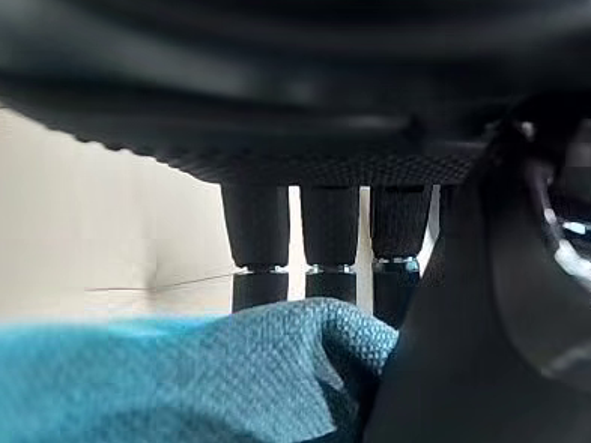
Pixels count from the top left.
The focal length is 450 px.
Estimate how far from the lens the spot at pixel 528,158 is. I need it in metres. 0.063 m.
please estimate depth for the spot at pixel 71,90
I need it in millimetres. 71 mm.
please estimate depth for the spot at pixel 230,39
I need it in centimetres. 6.1 cm.
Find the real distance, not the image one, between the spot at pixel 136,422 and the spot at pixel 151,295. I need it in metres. 0.531 m.
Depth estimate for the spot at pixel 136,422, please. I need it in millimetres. 100 mm.
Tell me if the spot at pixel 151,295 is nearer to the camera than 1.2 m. Yes.
